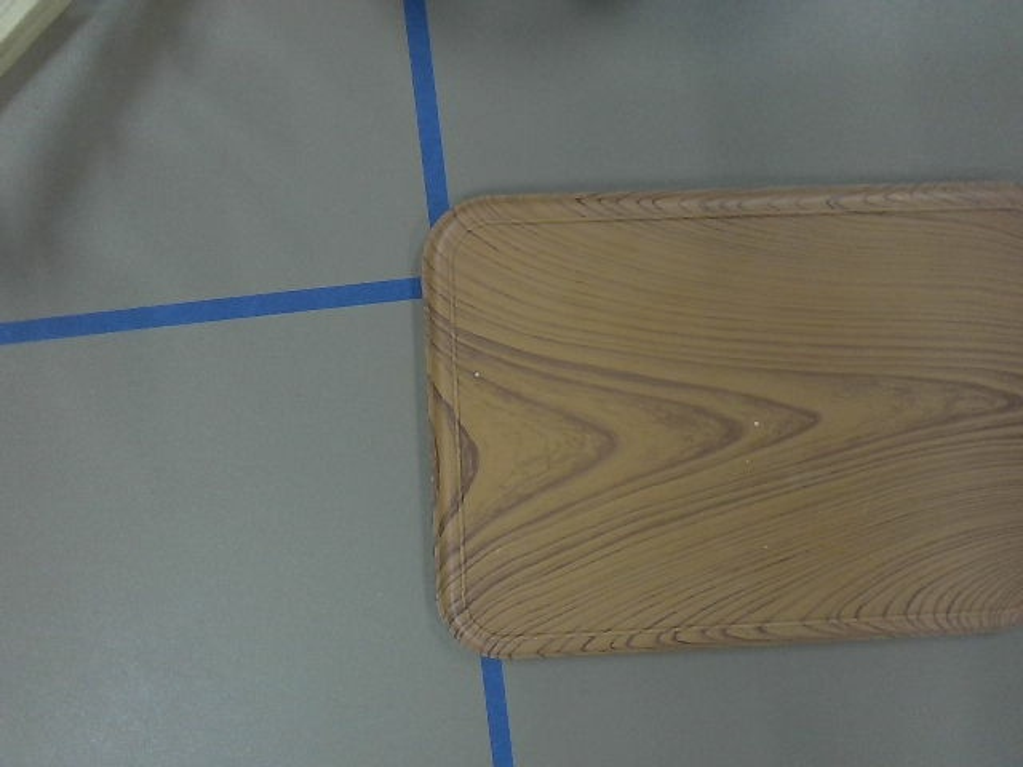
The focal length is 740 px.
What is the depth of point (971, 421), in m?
0.351
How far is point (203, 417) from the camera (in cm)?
34.6
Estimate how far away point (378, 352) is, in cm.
34.7
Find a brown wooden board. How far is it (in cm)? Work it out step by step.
Pixel: (726, 414)
Edge pixels: (721, 192), (734, 643)
Size in pixels = √((734 - 721)² + (643 - 192)²) = 451 px
Physical size ≈ 21.2 cm
Distance = focal length · physical size / size in pixels = 740 · 21.2 / 451 = 34.8 cm
